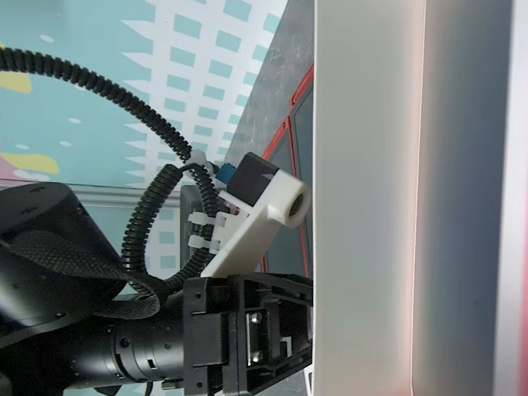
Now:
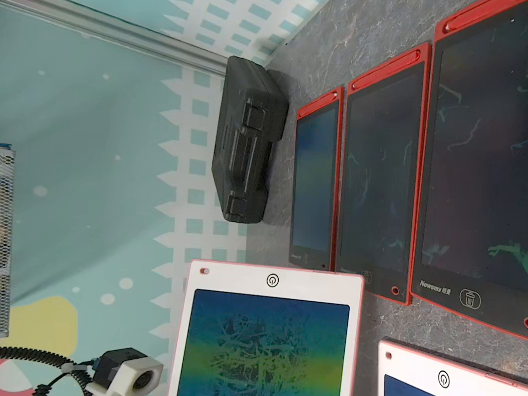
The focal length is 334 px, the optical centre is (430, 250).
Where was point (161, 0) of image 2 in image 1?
[121, 161]
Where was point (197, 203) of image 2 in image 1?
hidden
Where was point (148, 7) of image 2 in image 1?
[112, 170]
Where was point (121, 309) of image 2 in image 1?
out of view
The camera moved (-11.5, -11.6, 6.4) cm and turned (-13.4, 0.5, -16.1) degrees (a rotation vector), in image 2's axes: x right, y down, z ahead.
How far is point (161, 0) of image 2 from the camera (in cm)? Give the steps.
Match in image 1: (121, 161)
Lens distortion: small, but non-square pixels can throw off triangulation
Depth by eye ≈ 55.6 cm
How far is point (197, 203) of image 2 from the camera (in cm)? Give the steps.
Match in image 1: hidden, so can't triangulate
Depth by eye ≈ 72.9 cm
